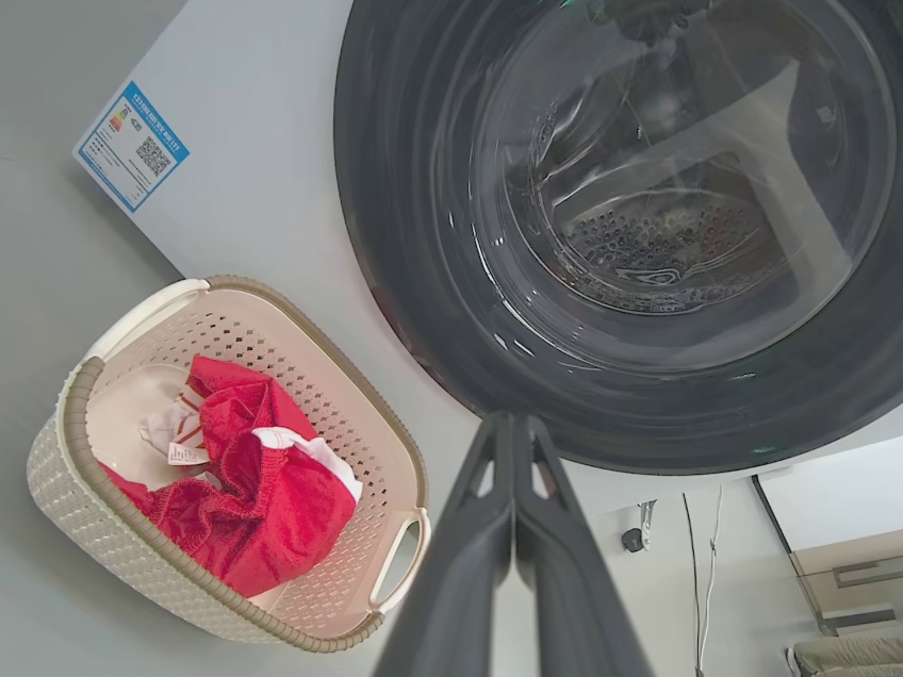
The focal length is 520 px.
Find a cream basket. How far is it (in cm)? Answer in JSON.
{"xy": [225, 317], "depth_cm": 42.9}
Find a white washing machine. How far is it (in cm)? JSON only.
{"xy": [736, 200], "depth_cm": 38.9}
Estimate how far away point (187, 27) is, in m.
0.36
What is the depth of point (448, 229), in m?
0.39
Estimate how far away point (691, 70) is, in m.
0.35
